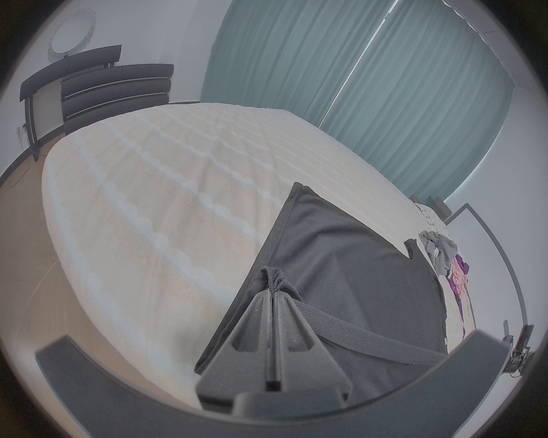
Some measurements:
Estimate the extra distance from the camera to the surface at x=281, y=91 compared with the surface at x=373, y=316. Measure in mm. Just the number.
1106
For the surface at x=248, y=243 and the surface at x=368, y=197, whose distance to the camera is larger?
surface at x=368, y=197
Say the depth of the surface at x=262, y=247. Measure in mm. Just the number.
171
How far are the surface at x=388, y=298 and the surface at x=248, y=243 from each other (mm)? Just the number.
247
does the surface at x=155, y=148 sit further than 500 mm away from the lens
no
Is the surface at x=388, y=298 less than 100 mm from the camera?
no
